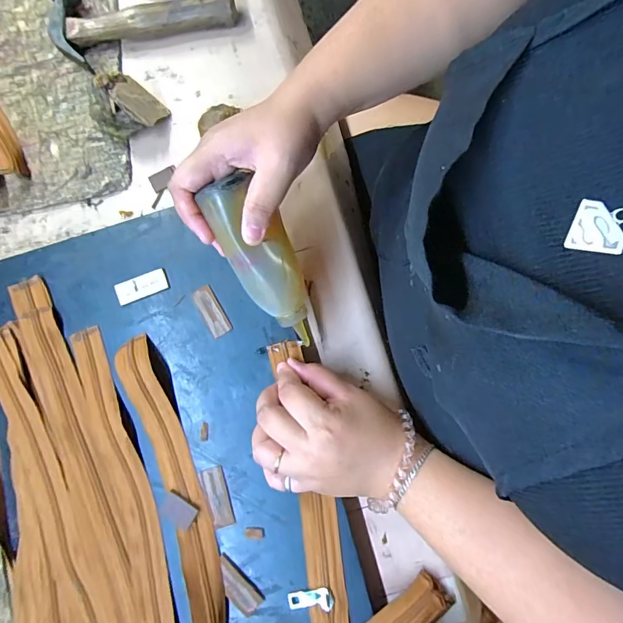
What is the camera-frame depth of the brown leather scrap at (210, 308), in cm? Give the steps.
Edges: (198, 288), (224, 335)
Actual span across the view ≈ 4.9 cm
Span in the image = √((224 − 198)² + (335 − 288)²) = 54 px
Focal length ≈ 410 px
Depth = focal length × actual span / span in the image = 410 × 4.9 / 54 = 37.2 cm
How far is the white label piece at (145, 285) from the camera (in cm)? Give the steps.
Edges: (116, 296), (167, 277)
Actual span across the view ≈ 5.1 cm
Span in the image = √((167 − 116)² + (296 − 277)²) = 54 px
Depth = focal length × actual span / span in the image = 410 × 5.1 / 54 = 38.7 cm
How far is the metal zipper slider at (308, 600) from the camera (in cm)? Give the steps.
Edges: (287, 600), (334, 600)
Actual span across the view ≈ 3.8 cm
Span in the image = 334 − 287 = 47 px
Depth = focal length × actual span / span in the image = 410 × 3.8 / 47 = 33.1 cm
